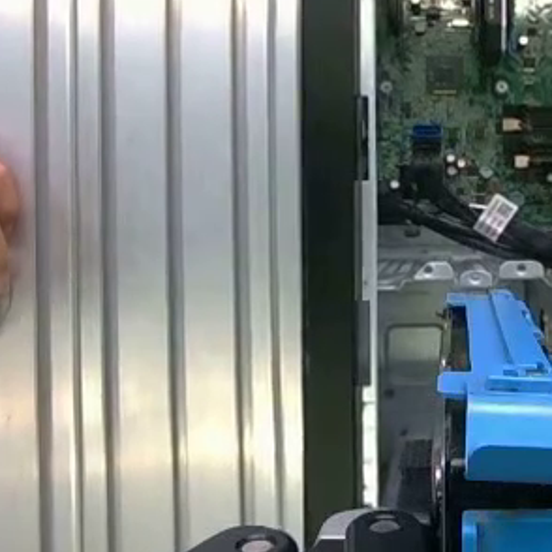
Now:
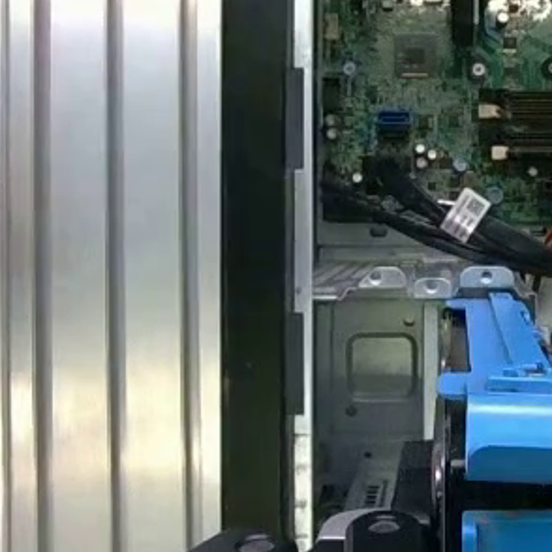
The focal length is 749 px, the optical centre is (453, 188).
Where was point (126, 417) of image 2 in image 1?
[186, 400]
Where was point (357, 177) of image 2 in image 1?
[395, 184]
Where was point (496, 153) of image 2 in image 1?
[519, 161]
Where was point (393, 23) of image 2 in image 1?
[425, 45]
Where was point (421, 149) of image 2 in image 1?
[451, 158]
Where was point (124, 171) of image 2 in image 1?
[182, 179]
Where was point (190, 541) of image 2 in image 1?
[244, 511]
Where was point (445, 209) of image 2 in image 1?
[477, 212]
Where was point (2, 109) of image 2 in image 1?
[72, 124]
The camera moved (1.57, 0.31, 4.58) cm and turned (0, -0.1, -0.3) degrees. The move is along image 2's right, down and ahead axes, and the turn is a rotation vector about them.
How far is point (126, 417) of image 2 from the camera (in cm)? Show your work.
Match in image 1: (186, 400)
Lens distortion: small
With the camera's turn undone = (186, 400) rotated by (0, 0.1, 0.3) degrees = (186, 398)
Parallax in x = 186 - 126 = 60 px
Pixels from centre = 186 - 453 = -267 px
Depth = (focal length * move right - pixels from centre * move ahead) / parallax = (749 * 1.57 - (-267) * 4.58) / 60 = (1175.93 - (-1222.86)) / 60 = 2398.79 / 60 = 40.0 cm
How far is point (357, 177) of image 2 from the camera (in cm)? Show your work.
Match in image 1: (395, 184)
Lens distortion: small
With the camera's turn undone = (395, 184) rotated by (0, 0.1, 0.3) degrees = (396, 184)
Parallax in x = 396 - 357 = 39 px
Pixels from centre = 396 - 453 = -57 px
Depth = (focal length * move right - pixels from centre * move ahead) / parallax = (749 * 1.57 - (-57) * 4.58) / 39 = (1175.93 - (-261.06)) / 39 = 1436.99 / 39 = 36.8 cm
